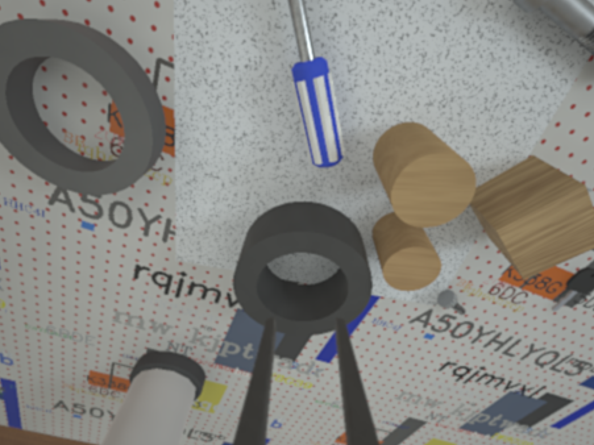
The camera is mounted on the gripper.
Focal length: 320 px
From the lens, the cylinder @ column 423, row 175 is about 7.2 inches away.
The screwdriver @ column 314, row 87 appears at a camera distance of 7.9 inches.
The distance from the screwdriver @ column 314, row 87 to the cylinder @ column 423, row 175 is 3.4 inches.
